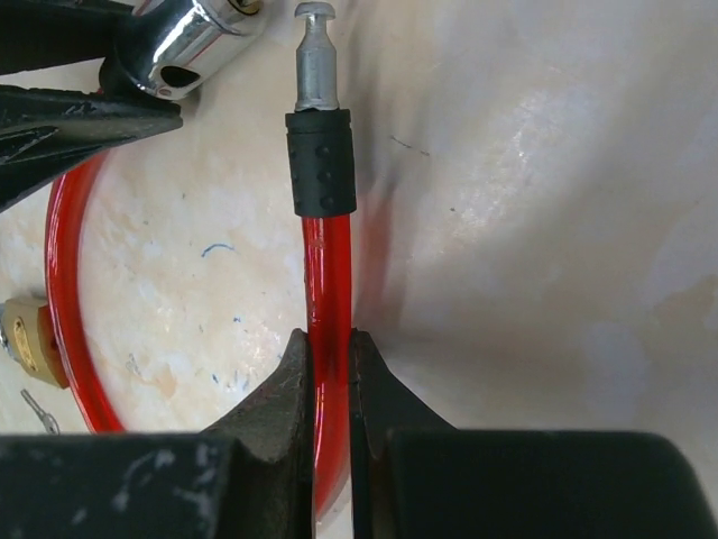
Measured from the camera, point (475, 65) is 111 mm away.
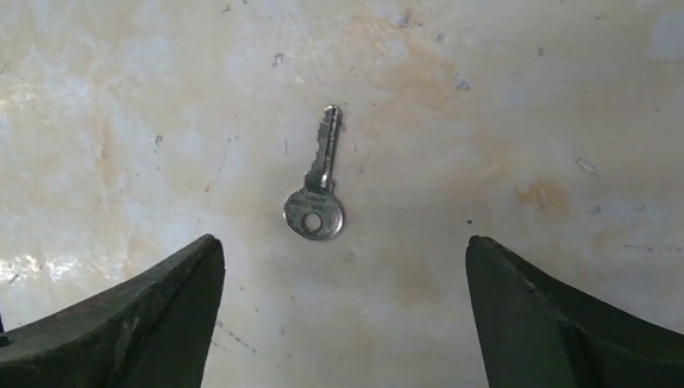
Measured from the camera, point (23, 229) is 198 mm away.
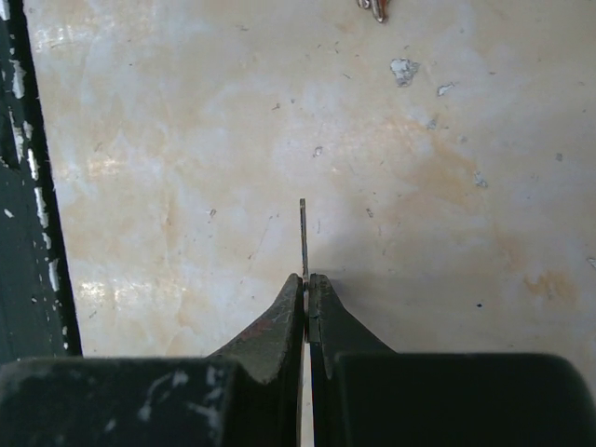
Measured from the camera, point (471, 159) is 126 mm away.
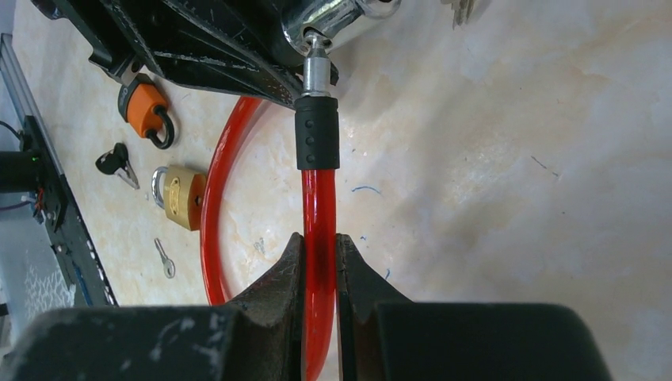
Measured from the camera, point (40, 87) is 531 mm away.
